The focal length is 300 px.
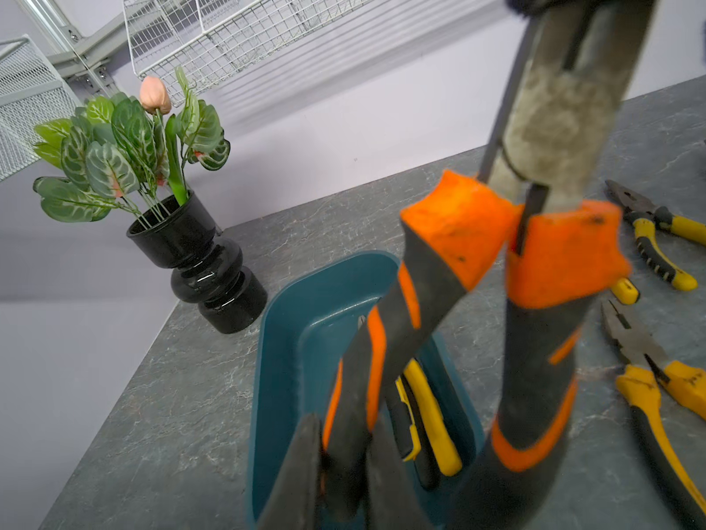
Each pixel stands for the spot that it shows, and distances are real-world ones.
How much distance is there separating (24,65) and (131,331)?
39.5cm

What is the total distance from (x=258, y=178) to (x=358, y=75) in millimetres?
285

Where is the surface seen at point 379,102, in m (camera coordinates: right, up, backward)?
(0.045, 0.274, -0.536)

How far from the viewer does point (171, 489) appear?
29.9 centimetres

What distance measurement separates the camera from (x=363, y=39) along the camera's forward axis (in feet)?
1.588

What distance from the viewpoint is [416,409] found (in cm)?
25.8

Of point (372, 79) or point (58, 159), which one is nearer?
point (58, 159)

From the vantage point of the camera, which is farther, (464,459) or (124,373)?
(124,373)

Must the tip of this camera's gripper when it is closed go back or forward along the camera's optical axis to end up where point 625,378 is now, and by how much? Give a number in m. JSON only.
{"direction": "forward", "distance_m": 0.130}

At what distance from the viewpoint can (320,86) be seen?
0.531 meters

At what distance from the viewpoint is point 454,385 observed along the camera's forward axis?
21.3 cm

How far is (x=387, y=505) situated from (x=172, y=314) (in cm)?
59.1

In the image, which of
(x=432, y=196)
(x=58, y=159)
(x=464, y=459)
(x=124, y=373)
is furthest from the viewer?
(x=124, y=373)

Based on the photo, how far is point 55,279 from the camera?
1.470 ft

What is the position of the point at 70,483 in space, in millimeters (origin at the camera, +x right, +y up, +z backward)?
(-354, -256, -351)

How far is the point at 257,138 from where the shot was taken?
1.959 ft

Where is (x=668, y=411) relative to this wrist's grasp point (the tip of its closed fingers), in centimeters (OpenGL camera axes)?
(22.1, -4.4, -12.5)

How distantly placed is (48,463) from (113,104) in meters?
0.460

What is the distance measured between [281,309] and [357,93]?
394mm

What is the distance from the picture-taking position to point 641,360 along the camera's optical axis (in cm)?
23.3

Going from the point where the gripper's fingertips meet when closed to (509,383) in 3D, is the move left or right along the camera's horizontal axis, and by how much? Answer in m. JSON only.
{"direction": "right", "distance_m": 0.042}

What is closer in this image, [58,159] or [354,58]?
[58,159]

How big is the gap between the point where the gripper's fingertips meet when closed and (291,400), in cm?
23.3

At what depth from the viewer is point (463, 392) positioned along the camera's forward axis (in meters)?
0.207

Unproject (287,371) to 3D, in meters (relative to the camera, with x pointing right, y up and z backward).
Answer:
(-0.073, -0.109, -0.323)

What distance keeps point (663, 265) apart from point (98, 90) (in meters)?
0.853

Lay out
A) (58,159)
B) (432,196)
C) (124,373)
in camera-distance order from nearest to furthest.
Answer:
(432,196) < (58,159) < (124,373)
